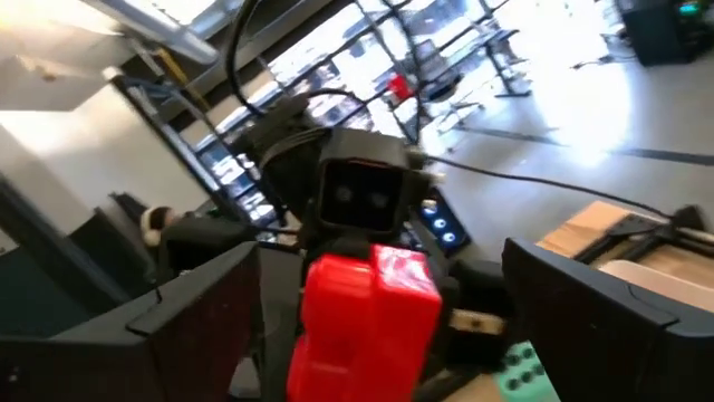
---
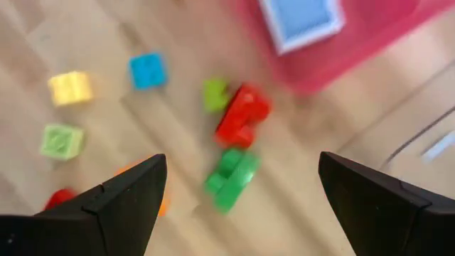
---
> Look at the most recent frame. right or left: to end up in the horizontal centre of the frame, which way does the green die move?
right
